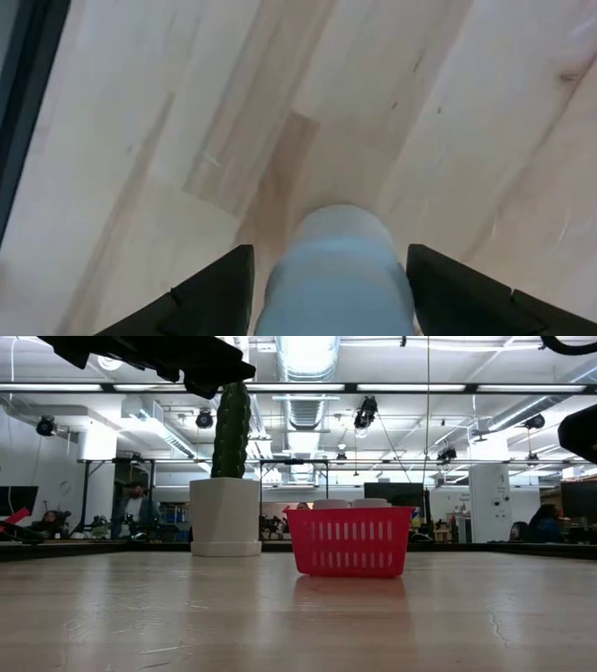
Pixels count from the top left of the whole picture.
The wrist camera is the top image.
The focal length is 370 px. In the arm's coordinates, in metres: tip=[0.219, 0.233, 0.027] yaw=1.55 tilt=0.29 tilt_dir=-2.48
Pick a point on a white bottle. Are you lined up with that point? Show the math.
White bottle: at (334, 305)
Going straight down, the gripper lands at: (340, 264)
Error right in the picture ~ 0.001 m
Error up in the picture ~ 0.000 m
Picture right, in the arm's axes = (cos(yaw), sin(yaw)) = (cos(1.55), sin(1.55)) = (0.021, 1.000)
Picture up, in the arm's axes = (-sin(yaw), cos(yaw)) = (-1.000, 0.021)
Move = error right * picture right + error up * picture up = 0.001 * (0.021, 1.000) + 0.000 * (-1.000, 0.021) = (0.000, 0.001) m
Target = tip + move = (0.219, 0.233) + (0.000, 0.001) = (0.219, 0.234) m
Length of the move = sqrt(0.000**2 + 0.001**2) = 0.001 m
Lined up (within 0.02 m)? 0.001 < 0.02, so yes
